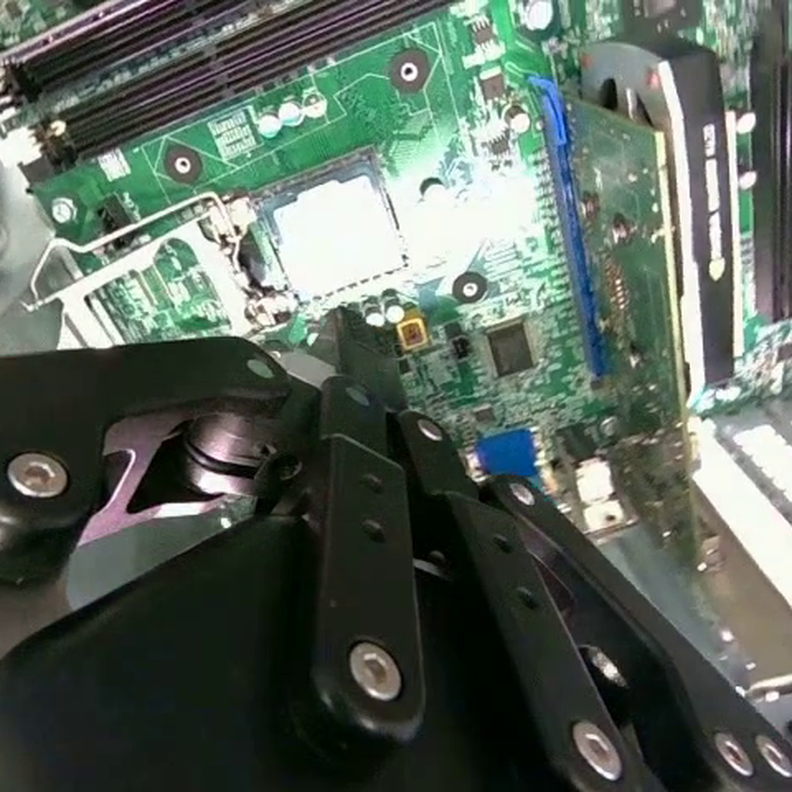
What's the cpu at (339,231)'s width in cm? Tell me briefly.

Roughly 3.9 centimeters.

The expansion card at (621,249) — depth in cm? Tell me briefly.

About 17.7 centimeters.

